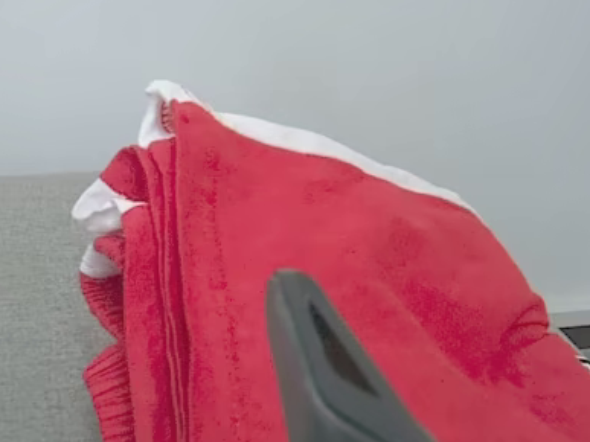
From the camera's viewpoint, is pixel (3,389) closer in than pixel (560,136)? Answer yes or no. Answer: yes
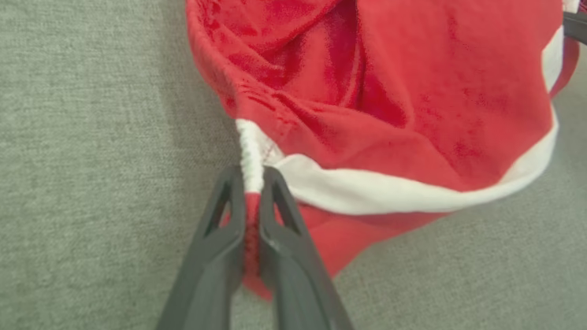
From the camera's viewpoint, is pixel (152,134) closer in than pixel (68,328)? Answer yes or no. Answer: no
